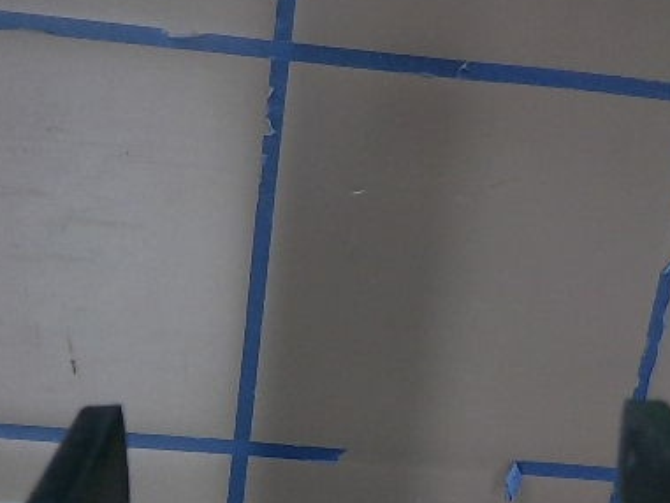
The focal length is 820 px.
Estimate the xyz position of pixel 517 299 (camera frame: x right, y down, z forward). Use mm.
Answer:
(107, 28, 486)

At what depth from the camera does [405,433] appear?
0.505 m

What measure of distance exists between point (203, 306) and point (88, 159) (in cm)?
10.5

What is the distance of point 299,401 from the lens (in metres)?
0.495

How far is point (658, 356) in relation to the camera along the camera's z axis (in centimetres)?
50.3

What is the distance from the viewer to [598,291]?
0.488 meters

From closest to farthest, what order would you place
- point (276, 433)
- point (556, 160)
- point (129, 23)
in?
1. point (129, 23)
2. point (556, 160)
3. point (276, 433)

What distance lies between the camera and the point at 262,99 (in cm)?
44.4

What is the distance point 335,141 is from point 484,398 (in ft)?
0.594

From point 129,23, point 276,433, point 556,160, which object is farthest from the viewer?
point 276,433

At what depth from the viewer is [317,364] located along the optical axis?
48.9cm

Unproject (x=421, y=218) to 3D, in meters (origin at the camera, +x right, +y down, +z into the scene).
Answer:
(0.049, -0.019, 0.469)

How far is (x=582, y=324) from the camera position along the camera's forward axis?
1.619ft

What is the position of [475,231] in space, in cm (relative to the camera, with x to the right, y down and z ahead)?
(8.0, -1.2, 47.3)

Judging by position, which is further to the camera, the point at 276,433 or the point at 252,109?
the point at 276,433

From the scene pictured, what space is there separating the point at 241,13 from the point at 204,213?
111 millimetres

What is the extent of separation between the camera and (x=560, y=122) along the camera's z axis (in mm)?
459

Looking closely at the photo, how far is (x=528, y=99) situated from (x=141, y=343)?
26.0 centimetres

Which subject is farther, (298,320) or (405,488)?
(405,488)

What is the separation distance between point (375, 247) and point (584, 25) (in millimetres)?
166

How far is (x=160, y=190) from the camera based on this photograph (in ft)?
1.488

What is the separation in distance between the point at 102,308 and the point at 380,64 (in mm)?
209

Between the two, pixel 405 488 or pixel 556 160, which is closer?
pixel 556 160
